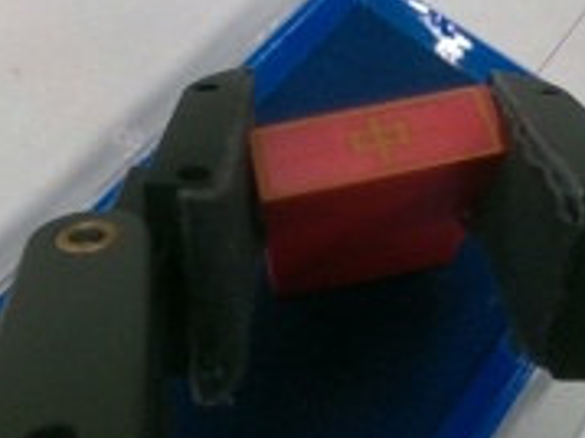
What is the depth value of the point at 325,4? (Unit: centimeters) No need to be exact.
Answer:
It's about 15 cm away.
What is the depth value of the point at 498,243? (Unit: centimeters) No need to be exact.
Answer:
It's about 9 cm away.
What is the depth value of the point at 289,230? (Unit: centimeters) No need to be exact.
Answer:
It's about 9 cm away.
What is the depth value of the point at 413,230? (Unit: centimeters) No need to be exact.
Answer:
It's about 10 cm away.
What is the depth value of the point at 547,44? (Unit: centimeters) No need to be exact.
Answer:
It's about 17 cm away.
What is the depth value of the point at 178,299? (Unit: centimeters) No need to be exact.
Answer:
It's about 8 cm away.
